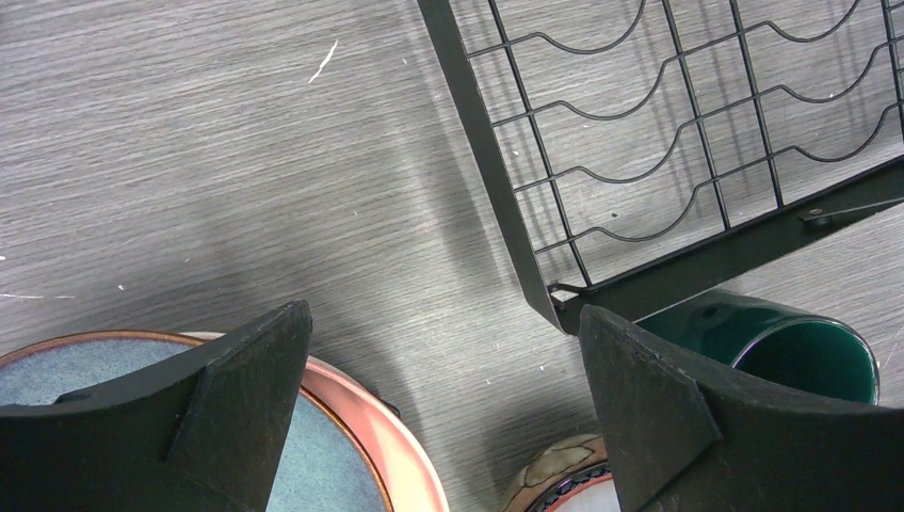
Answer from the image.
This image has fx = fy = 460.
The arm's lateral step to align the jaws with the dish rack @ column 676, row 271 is 0.12 meters right.
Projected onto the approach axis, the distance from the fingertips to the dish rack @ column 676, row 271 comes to 0.07 meters.
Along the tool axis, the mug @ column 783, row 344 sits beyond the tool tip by 0.05 meters.
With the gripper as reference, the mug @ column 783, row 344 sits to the right.
